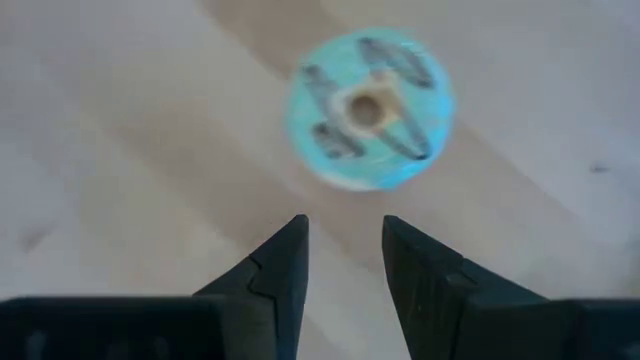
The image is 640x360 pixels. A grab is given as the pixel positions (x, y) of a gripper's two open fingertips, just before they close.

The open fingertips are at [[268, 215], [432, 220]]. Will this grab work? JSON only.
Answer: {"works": false, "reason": "misses"}

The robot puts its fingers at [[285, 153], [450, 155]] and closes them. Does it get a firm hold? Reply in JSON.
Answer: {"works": true}

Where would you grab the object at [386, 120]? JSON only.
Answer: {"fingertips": [[284, 100], [450, 133]]}

